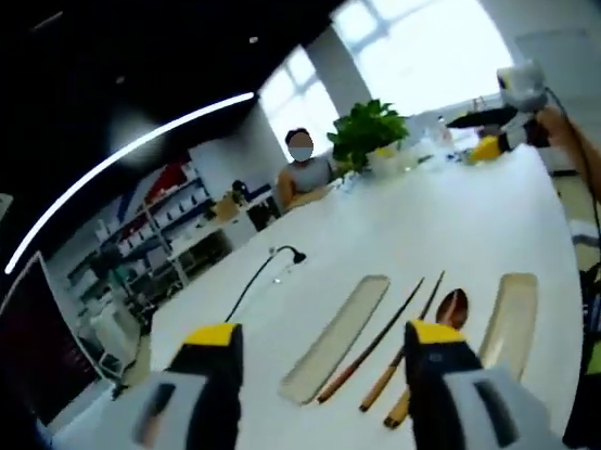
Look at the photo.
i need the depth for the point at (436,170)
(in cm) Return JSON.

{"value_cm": 70.0}

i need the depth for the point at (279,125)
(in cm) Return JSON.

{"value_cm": 392.7}

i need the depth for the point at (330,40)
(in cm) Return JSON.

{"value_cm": 220.5}

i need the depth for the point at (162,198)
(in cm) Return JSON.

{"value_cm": 407.0}

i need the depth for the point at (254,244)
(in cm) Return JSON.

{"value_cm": 100.8}

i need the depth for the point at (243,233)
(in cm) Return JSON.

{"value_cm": 284.7}

